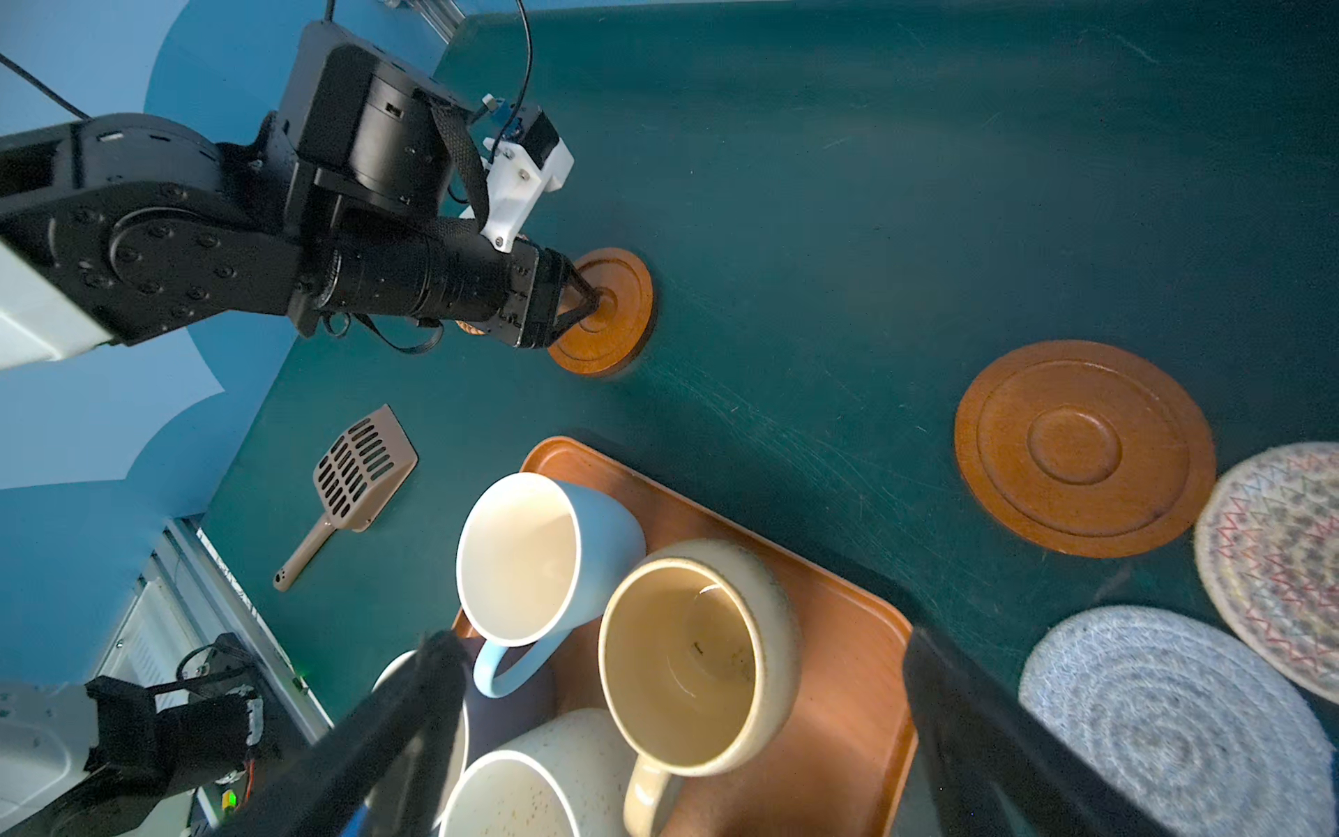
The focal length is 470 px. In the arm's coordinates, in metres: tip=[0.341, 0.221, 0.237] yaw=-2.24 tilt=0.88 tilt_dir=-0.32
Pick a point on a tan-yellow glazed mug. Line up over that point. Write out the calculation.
Tan-yellow glazed mug: at (699, 629)
Spot straight below the gripper: (792, 602)
Gap right in the picture: about -0.070 m
Gap up in the picture: about -0.020 m
Picture right, in the arm's axes = (cos(yaw), sin(yaw)) = (cos(-2.24), sin(-2.24)) = (-0.620, -0.784)
Picture up, in the arm's axes = (-sin(yaw), cos(yaw)) = (0.784, -0.620)
Move = gap right * picture right + gap up * picture up = -0.070 * (-0.620, -0.784) + (-0.020) * (0.784, -0.620) = (0.028, 0.067) m
New position = tip + move = (0.341, 0.221) + (0.028, 0.067) = (0.369, 0.288) m
Length of the move = sqrt(0.028^2 + 0.067^2) = 0.073 m
Lined up before moving (within 0.02 m)? 0.073 >= 0.02, so no
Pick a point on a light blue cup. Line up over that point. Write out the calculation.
Light blue cup: at (551, 538)
Spot straight below the gripper: (792, 602)
Gap right in the picture: about -0.150 m
Gap up in the picture: about 0.033 m
Picture right, in the arm's axes = (cos(yaw), sin(yaw)) = (cos(-2.24), sin(-2.24)) = (-0.620, -0.784)
Picture up, in the arm's axes = (-sin(yaw), cos(yaw)) = (0.784, -0.620)
Move = gap right * picture right + gap up * picture up = -0.150 * (-0.620, -0.784) + 0.033 * (0.784, -0.620) = (0.119, 0.097) m
New position = tip + move = (0.341, 0.221) + (0.119, 0.097) = (0.460, 0.318) m
Length of the move = sqrt(0.119^2 + 0.097^2) = 0.154 m
Lined up before moving (within 0.02 m)? 0.154 >= 0.02, so no
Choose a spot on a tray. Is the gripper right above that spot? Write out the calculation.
Tray: at (825, 782)
Spot straight below the gripper: (792, 602)
Gap right in the picture: about 0.000 m
Gap up in the picture: about -0.090 m
Picture right, in the arm's axes = (cos(yaw), sin(yaw)) = (cos(-2.24), sin(-2.24)) = (-0.620, -0.784)
Picture up, in the arm's axes = (-sin(yaw), cos(yaw)) = (0.784, -0.620)
Move = gap right * picture right + gap up * picture up = 0.000 * (-0.620, -0.784) + (-0.090) * (0.784, -0.620) = (-0.071, 0.056) m
New position = tip + move = (0.341, 0.221) + (-0.071, 0.056) = (0.270, 0.277) m
Length of the move = sqrt((-0.071)^2 + 0.056^2) = 0.090 m
Lined up (within 0.02 m)? 0.090 >= 0.02, so no
